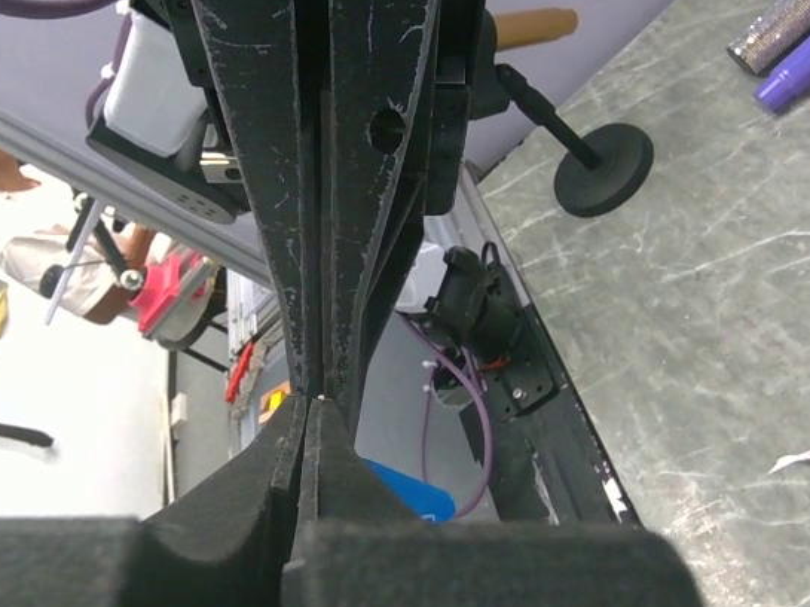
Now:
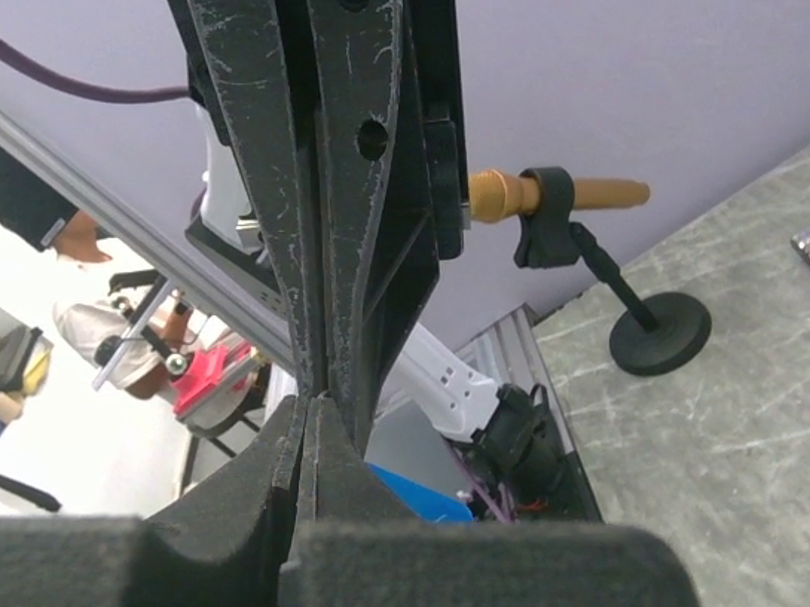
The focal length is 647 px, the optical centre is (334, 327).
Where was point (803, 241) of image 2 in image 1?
[739, 47]
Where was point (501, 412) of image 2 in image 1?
[451, 277]
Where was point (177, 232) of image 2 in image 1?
[82, 142]
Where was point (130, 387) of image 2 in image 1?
[88, 313]
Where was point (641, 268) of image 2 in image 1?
[579, 104]
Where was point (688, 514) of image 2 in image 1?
[644, 345]
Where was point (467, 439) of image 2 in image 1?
[421, 310]
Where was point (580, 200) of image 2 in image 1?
[504, 39]
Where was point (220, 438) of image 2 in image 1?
[193, 347]
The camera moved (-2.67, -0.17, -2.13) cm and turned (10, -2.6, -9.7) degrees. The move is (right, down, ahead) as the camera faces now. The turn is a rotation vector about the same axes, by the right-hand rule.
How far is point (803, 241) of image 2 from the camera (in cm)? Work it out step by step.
Match in image 1: (739, 47)
Lens distortion: small
Without the rotation = (739, 47) rotated by (-10, 2.6, 9.7) degrees = (791, 238)
Shift in x = 791 - 803 = -12 px
Pixels from centre = 791 - 334 = 457 px
Depth = (focal length × move right - pixels from centre × move ahead) / shift = (647 × (-2.67) - 457 × (-2.13)) / (-12) = (-1727.49 - (-973.41)) / (-12) = -754.08 / (-12) = 62.8 cm
